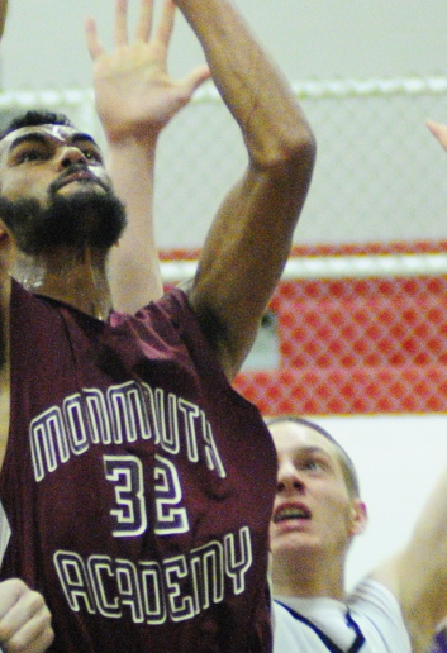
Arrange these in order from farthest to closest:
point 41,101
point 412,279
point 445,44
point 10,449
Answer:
point 445,44 > point 412,279 > point 41,101 > point 10,449

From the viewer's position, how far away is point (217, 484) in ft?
17.6

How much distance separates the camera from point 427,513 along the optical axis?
672 cm

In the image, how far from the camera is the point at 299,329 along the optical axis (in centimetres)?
1504

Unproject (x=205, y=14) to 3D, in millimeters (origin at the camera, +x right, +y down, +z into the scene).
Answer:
(-31, -552, 5608)

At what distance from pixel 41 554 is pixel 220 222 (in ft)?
3.04

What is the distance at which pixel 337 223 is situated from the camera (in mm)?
16830

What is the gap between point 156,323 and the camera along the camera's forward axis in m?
5.70

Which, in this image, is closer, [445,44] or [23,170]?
[23,170]

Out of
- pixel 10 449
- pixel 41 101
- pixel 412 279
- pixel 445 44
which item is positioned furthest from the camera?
pixel 445 44

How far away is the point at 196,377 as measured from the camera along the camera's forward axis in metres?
5.56

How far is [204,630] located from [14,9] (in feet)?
45.6

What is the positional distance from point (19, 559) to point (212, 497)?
0.37 meters

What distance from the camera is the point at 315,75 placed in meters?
18.2

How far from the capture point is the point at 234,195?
5.76m

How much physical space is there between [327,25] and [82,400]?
43.8 ft

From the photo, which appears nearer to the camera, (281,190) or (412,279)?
(281,190)

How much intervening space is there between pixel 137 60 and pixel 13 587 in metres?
1.89

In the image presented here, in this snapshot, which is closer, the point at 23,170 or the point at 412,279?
the point at 23,170

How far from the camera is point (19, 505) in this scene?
5.18m

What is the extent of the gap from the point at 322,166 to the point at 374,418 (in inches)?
169

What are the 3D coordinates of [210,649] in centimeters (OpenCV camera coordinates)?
(-2, 53, 521)

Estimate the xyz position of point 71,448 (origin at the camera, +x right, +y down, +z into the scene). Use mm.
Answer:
(-250, 201, 5219)
